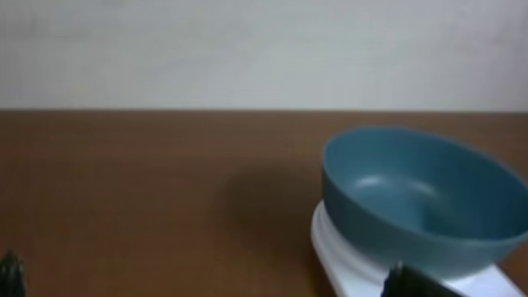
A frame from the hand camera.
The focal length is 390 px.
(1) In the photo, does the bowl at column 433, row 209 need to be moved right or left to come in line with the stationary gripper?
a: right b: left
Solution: b
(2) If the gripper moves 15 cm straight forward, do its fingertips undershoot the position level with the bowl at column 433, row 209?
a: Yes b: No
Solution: a
